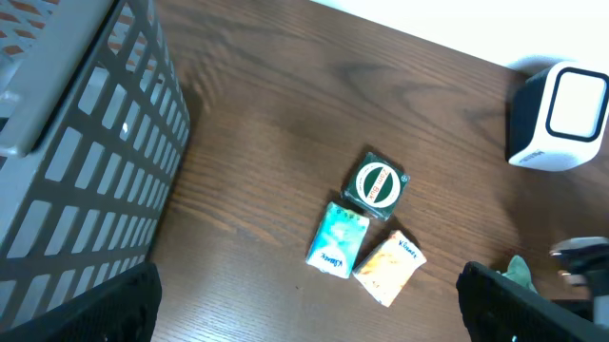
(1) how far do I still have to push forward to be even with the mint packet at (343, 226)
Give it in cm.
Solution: 22.0 cm.
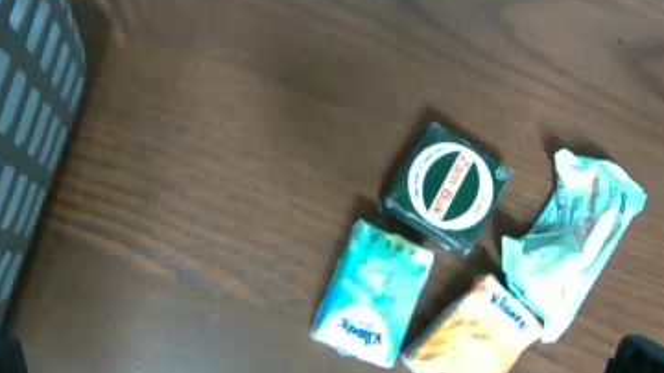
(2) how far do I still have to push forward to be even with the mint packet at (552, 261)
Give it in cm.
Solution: 22.8 cm.
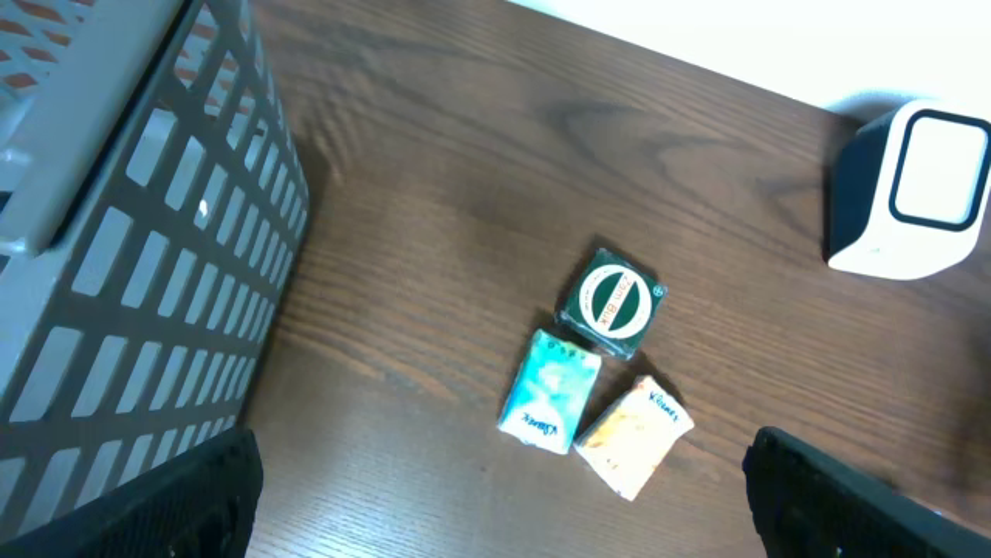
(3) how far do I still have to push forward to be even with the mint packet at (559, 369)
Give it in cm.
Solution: 22.0 cm.
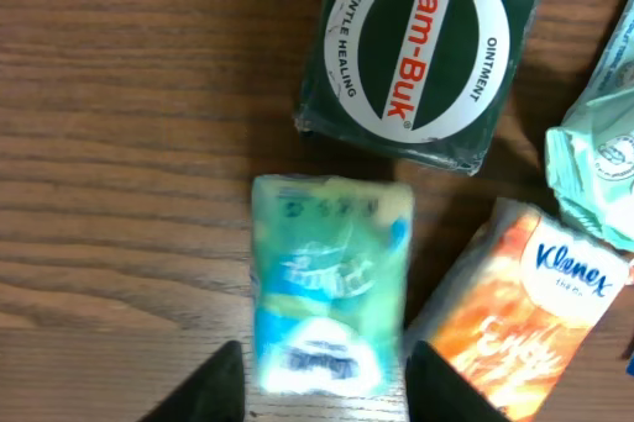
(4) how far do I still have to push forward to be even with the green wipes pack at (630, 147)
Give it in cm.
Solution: 4.0 cm.
